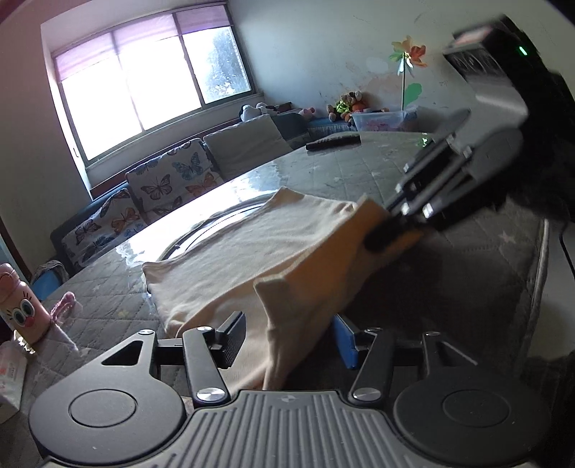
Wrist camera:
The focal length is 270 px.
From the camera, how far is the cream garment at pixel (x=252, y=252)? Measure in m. I'd say 0.347 meters.
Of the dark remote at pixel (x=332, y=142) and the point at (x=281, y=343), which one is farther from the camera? The farther one is the dark remote at pixel (x=332, y=142).
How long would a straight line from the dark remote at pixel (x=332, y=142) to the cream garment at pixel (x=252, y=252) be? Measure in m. They're about 0.533 meters apart.
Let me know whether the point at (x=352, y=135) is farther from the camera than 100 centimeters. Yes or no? No.
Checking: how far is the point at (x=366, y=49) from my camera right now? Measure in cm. It's roughly 152.5 centimeters from the lens.
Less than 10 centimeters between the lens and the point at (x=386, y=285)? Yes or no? No.
